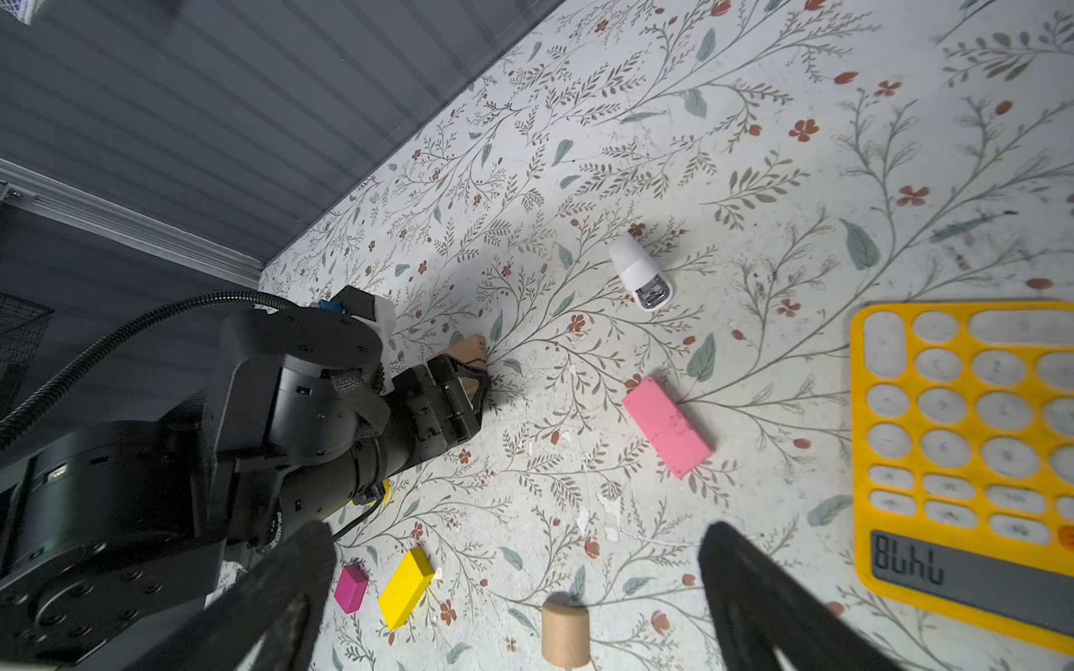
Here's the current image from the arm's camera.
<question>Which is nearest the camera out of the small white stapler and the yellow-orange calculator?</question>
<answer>the yellow-orange calculator</answer>
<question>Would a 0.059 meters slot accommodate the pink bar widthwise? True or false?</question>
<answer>true</answer>
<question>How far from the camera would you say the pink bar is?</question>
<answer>0.255 meters</answer>
